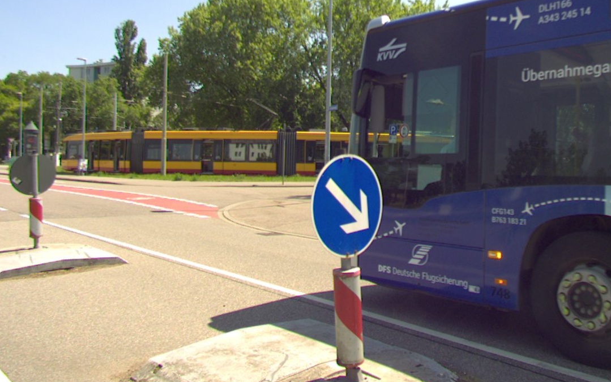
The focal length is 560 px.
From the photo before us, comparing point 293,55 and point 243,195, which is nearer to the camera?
point 243,195

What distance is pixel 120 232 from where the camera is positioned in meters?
12.1

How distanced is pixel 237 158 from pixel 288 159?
5.42 meters

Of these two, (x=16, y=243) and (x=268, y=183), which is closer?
(x=16, y=243)

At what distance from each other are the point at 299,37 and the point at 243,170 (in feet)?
57.6

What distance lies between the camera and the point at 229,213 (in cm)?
1706

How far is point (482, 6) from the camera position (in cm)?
436

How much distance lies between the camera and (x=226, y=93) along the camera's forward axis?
58.8 meters

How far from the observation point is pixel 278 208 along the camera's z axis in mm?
17859

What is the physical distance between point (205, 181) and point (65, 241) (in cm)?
2514

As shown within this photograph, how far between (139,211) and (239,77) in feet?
120

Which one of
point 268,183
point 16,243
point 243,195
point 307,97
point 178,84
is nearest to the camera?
point 16,243

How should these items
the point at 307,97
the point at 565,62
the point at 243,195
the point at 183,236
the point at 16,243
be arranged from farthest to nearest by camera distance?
the point at 307,97 → the point at 243,195 → the point at 183,236 → the point at 16,243 → the point at 565,62

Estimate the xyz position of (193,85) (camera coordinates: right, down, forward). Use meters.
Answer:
(-11.91, -11.17, 62.26)

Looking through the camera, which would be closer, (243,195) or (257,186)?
(243,195)

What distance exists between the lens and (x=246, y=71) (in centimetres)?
5151

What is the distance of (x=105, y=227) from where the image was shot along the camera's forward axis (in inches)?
509

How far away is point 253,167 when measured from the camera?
130 feet

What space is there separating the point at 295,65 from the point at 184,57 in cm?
1116

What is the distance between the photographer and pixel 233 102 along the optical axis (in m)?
55.8

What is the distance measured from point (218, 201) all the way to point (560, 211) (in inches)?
716

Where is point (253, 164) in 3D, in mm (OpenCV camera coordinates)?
(-3465, -1788, 39652)

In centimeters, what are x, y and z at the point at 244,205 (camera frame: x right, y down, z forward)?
(-206, 44, 2016)
